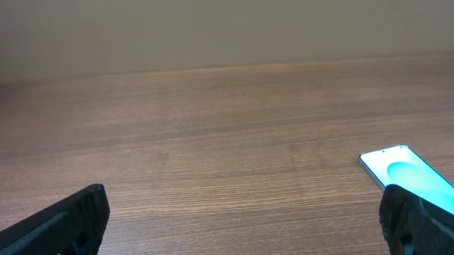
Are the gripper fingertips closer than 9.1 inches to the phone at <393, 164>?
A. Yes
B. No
B
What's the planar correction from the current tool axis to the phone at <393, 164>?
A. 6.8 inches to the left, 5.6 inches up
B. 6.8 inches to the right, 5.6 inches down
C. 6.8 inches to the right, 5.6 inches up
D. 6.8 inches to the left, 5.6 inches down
B
